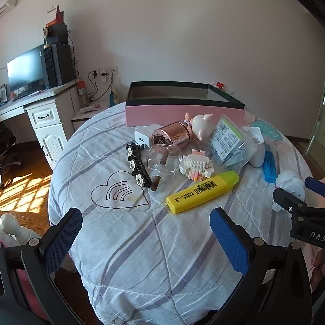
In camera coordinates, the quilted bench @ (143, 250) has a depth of 12.6 centimeters.
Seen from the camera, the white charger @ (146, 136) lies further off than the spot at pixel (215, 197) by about 7.2 centimeters.
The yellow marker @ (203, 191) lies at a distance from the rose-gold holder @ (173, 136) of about 10.2 centimeters.
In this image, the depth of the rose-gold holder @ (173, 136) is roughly 23.5 centimeters.
